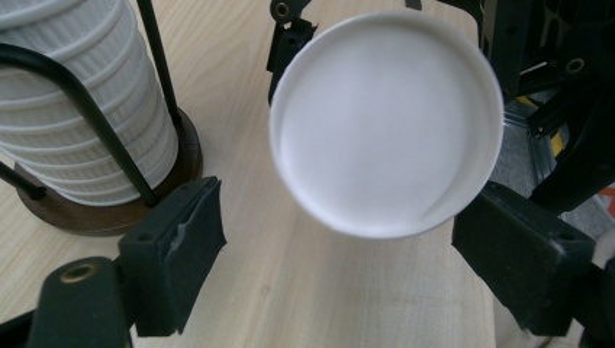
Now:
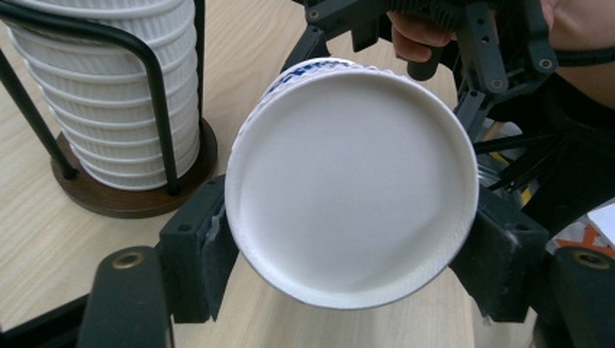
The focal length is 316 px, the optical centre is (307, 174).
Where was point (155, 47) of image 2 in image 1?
[71, 56]
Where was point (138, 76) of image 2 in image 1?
[59, 94]
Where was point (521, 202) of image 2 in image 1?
[550, 149]
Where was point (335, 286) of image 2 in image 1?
out of view
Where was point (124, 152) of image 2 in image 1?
[80, 173]
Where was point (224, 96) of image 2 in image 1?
[206, 78]
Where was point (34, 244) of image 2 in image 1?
[7, 275]
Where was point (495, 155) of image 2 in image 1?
[522, 100]
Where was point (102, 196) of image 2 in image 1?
[74, 216]
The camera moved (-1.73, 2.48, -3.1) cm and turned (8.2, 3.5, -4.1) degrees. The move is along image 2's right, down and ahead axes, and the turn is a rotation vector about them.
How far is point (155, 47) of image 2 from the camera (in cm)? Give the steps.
Same point in image 1: (71, 56)
Lens distortion: small
With the camera's turn undone = (71, 56) rotated by (-8.2, -3.5, 4.1) degrees = (59, 84)
Parallax in x = 59 - 155 = -96 px
Pixels from centre = 59 - 307 = -248 px
Depth = (focal length * move right - pixels from centre * move ahead) / parallax = (316 * (-1.73) - (-248) * (-3.1)) / (-96) = (-546.68 - 768.8) / (-96) = -1315.48 / (-96) = 13.7 cm
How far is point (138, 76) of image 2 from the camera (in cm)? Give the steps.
Same point in image 1: (59, 94)
Lens distortion: small
With the camera's turn undone = (59, 94) rotated by (-8.2, -3.5, 4.1) degrees = (39, 120)
Parallax in x = 39 - 138 = -99 px
Pixels from centre = 39 - 307 = -268 px
Depth = (focal length * move right - pixels from centre * move ahead) / parallax = (316 * (-1.73) - (-268) * (-3.1)) / (-99) = (-546.68 - 830.8) / (-99) = -1377.48 / (-99) = 13.9 cm
